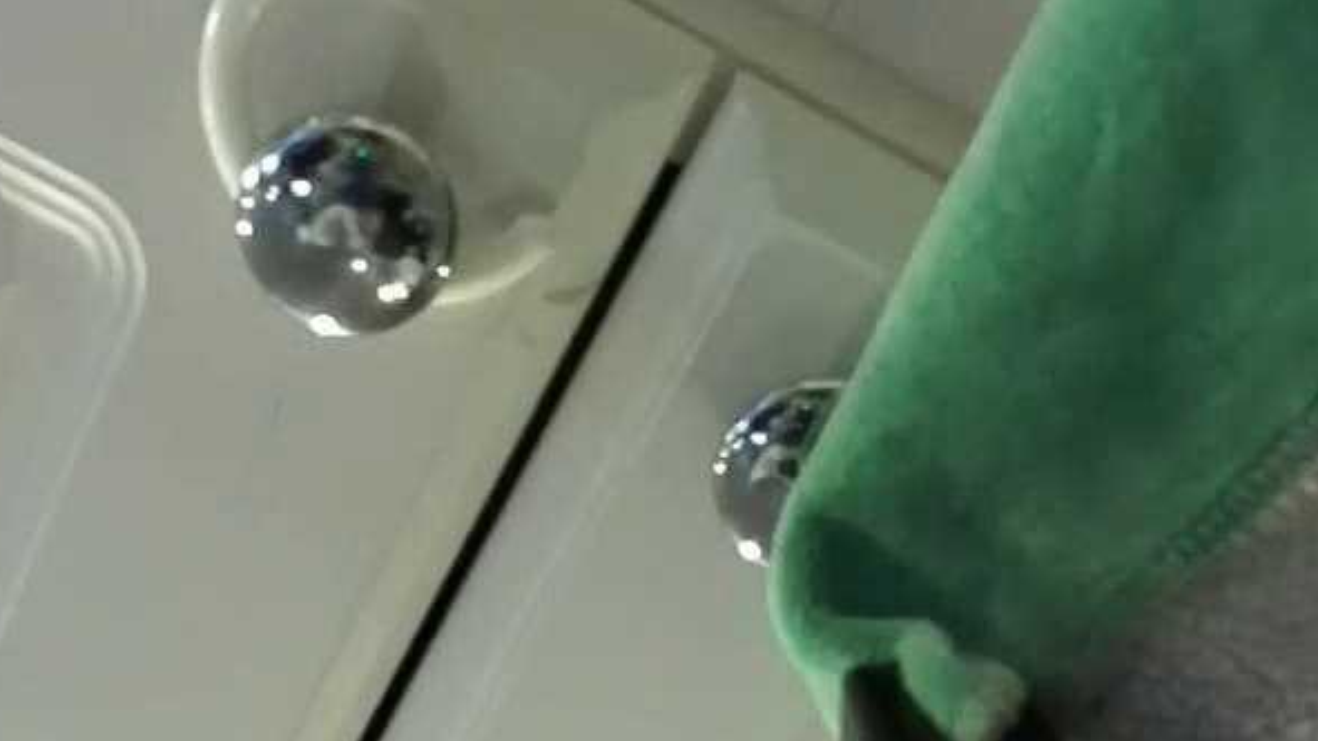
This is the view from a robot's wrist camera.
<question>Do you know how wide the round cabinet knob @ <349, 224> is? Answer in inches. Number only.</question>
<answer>1.2</answer>
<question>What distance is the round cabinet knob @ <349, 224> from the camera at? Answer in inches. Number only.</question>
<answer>9.2</answer>
